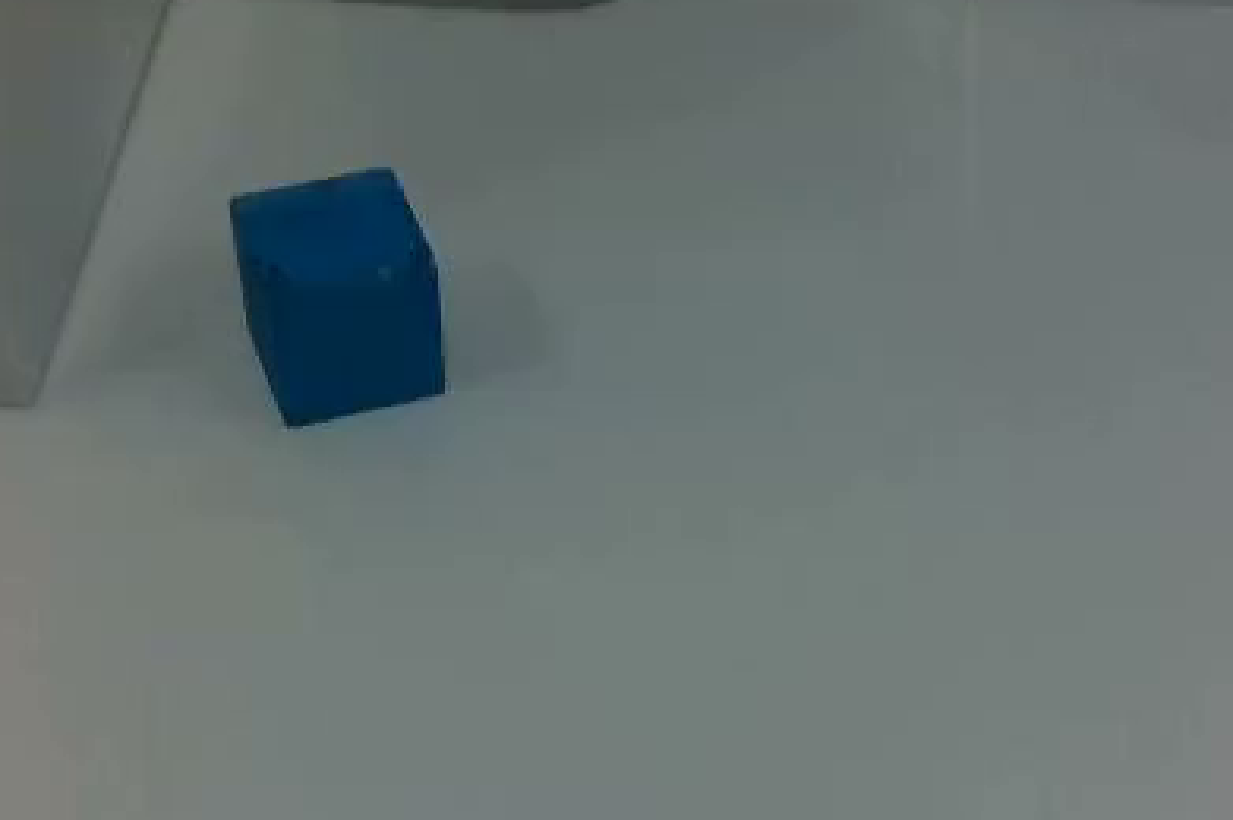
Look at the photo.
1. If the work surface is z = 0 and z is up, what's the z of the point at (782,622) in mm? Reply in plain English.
Relative to the work surface, the height of the point at (782,622) is 0 mm.
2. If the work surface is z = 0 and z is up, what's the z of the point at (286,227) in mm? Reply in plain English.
The point at (286,227) is 49 mm above the work surface.
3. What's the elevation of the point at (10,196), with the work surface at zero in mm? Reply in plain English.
The point at (10,196) is 55 mm above the work surface.
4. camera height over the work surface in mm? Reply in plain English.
The camera is 373 mm above the work surface.
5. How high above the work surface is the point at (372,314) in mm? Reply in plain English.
Relative to the work surface, the height of the point at (372,314) is 34 mm.
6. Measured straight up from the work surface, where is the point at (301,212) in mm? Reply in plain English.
Relative to the work surface, the height of the point at (301,212) is 49 mm.
